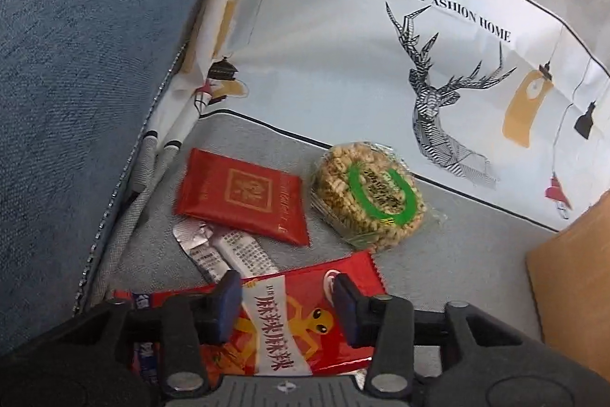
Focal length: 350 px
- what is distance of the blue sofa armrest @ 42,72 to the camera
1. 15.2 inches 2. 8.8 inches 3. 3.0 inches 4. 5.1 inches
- 3
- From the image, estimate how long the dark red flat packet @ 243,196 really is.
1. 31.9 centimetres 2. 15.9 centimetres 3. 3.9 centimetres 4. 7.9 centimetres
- 4
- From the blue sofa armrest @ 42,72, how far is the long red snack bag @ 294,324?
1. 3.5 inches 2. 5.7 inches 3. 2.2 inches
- 2
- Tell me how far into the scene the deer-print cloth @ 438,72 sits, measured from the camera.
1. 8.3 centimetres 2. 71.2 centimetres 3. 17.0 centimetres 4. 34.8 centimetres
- 4
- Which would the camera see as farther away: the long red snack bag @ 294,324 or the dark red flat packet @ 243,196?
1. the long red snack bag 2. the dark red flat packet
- 2
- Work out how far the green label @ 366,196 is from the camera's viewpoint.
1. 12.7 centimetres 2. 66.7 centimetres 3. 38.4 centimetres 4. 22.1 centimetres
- 4
